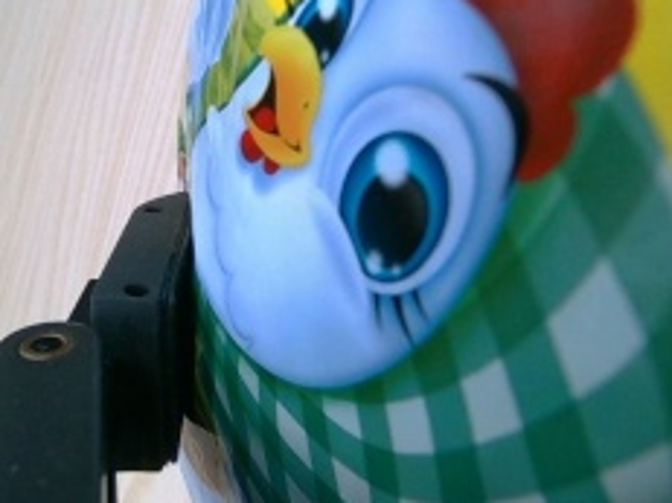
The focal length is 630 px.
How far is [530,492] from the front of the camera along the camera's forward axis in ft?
0.187

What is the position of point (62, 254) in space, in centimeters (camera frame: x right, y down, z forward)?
(-12.5, 0.1, 27.5)

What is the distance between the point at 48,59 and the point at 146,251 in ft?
0.925

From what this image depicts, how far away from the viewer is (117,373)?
0.085m

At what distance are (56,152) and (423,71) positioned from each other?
28.2 centimetres

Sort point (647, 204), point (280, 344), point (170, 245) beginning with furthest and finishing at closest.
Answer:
point (170, 245) → point (280, 344) → point (647, 204)

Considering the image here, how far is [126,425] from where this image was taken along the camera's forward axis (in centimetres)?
8.7

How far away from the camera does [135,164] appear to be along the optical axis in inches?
9.80

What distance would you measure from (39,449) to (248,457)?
29 mm

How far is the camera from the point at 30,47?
34.3 cm

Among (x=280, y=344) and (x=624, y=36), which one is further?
(x=280, y=344)

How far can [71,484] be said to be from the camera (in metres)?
0.058

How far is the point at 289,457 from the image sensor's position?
75mm

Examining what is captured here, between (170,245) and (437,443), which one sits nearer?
(437,443)

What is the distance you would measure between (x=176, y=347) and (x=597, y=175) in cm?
5.9

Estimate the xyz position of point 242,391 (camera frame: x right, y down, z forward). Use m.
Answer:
(-0.012, 0.018, 0.080)

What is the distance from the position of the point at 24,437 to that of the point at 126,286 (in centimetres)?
2.8

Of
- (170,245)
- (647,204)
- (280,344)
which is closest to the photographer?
(647,204)

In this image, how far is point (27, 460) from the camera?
0.059 meters

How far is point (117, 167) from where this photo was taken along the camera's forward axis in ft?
0.845

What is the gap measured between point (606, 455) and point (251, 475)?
0.046 m

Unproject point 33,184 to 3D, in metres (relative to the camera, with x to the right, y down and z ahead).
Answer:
(-0.155, -0.034, 0.308)

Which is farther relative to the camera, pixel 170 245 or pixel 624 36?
pixel 170 245
